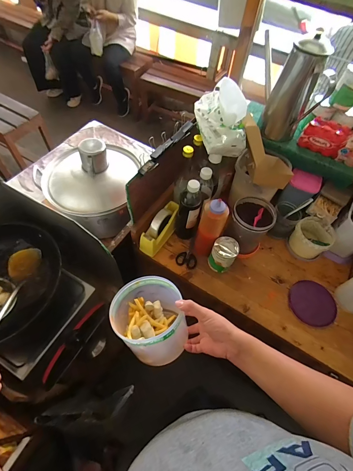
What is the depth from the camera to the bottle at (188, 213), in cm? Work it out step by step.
Edge pixels: (195, 179), (183, 240)
Actual span across the view ≈ 18.6 cm
Span in pixels = sqrt((195 - 183)^2 + (240 - 179)^2) = 62 px
Focal length ≈ 250 px
Distance = focal length * actual span / span in pixels = 250 * 18.6 / 62 = 75.0 cm
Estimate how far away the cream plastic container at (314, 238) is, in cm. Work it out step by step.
Edge pixels: (288, 239), (335, 239)
Actual span across the view ≈ 15.4 cm
Span in pixels = 335 - 288 = 47 px
Distance = focal length * actual span / span in pixels = 250 * 15.4 / 47 = 81.9 cm
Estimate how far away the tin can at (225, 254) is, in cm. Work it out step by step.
Edge pixels: (231, 237), (216, 272)
Actual span across the view ≈ 11.4 cm
Span in pixels = sqrt((231 - 216)^2 + (272 - 237)^2) = 38 px
Distance = focal length * actual span / span in pixels = 250 * 11.4 / 38 = 75.0 cm
